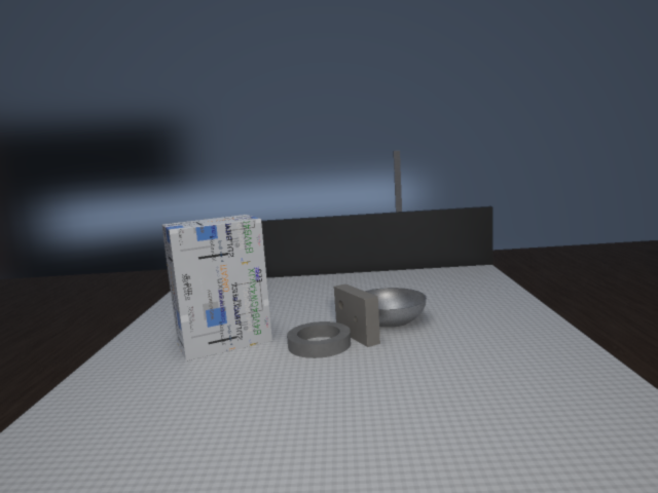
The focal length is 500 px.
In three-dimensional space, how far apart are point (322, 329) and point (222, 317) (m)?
0.183

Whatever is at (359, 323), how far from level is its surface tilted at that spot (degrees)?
88

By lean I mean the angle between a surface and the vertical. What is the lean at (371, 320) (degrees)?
0

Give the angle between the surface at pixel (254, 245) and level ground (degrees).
90

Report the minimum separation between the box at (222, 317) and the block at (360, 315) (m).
0.125

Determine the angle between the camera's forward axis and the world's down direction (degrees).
79

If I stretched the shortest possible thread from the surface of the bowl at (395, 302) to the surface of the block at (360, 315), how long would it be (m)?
0.011

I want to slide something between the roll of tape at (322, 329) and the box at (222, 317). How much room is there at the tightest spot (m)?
0.038

